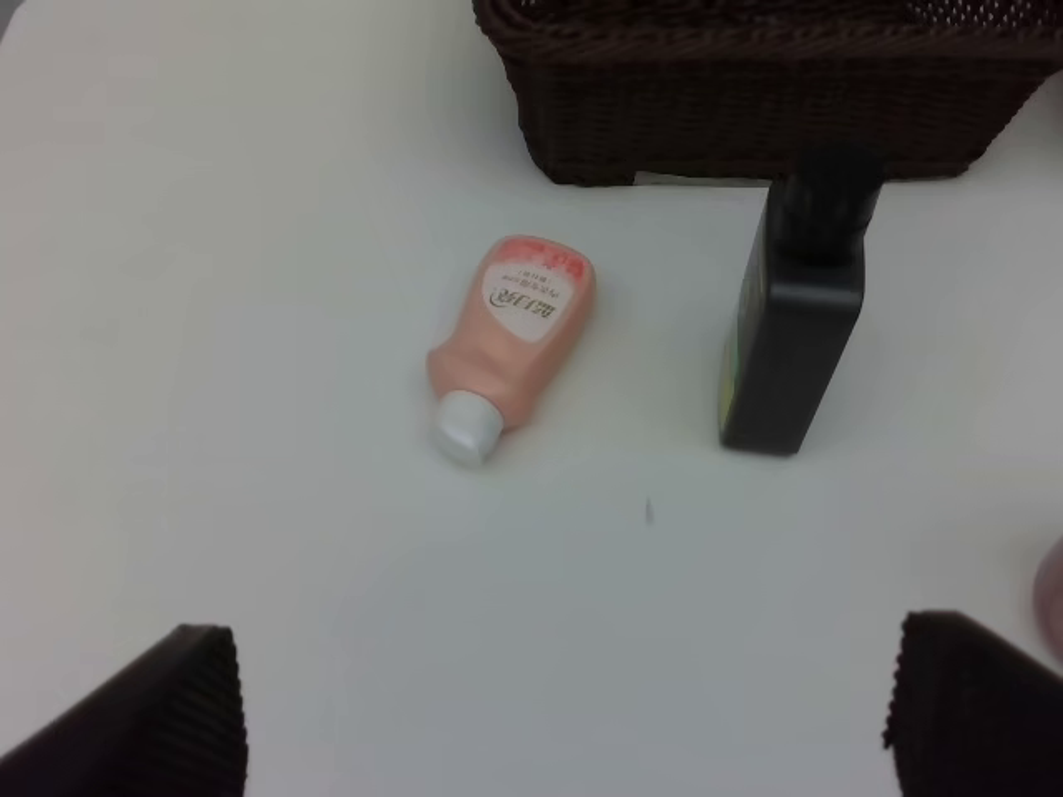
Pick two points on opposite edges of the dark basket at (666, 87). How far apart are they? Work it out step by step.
True size ≈ 24.4 cm
Opposite edges: (517, 92), (1030, 92)
Size in the image = 1030 − 517 = 513 px
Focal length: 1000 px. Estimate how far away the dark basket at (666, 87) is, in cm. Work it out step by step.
Depth = focal length × true size / size in the image = 1000 × 24.4 / 513 = 47.6 cm
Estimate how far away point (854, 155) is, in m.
0.34
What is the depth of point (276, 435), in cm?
43.2
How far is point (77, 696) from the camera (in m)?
0.37
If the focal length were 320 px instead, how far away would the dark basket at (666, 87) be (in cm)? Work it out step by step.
Depth = focal length × true size / size in the image = 320 × 24.4 / 513 = 15.2 cm
